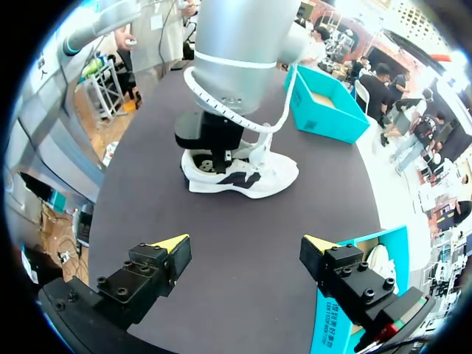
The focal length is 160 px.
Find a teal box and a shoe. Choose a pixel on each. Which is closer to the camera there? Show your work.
Teal box: at (343, 122), depth: about 46.7 cm
Shoe: at (259, 172), depth: about 34.7 cm
Comparison: 34.7 < 46.7
Answer: shoe
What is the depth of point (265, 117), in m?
0.54
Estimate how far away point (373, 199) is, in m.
0.46
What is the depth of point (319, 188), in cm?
43.7
